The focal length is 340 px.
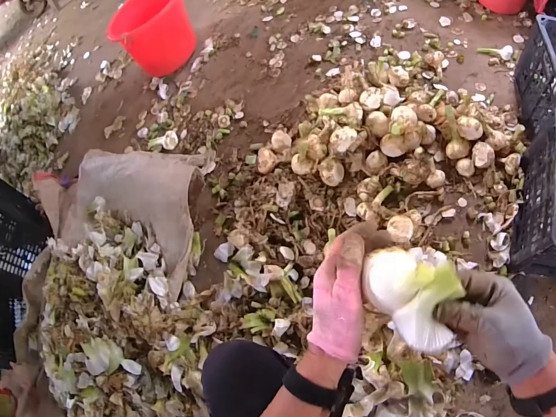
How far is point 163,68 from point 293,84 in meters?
0.51

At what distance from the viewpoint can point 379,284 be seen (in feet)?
0.95

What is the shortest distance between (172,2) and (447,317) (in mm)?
1109

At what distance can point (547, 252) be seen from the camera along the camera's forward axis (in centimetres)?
45.1

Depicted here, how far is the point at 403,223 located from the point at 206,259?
1.630 feet

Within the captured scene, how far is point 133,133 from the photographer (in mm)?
1113

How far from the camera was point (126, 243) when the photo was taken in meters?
0.90

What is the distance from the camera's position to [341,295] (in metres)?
0.30

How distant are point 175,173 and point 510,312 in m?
0.78

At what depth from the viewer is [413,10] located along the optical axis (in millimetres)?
971

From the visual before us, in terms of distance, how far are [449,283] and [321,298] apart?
0.12 m

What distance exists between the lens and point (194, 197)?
3.055 ft

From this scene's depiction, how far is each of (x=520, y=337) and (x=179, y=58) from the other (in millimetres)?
1237

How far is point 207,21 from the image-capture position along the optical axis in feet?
4.02

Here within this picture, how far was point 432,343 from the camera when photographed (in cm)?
26.1

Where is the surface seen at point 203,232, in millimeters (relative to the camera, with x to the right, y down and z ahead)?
(-199, 65, 893)

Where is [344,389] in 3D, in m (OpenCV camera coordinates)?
(0.054, 0.190, 0.319)

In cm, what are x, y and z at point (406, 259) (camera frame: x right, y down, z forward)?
(11.4, 4.7, 29.3)
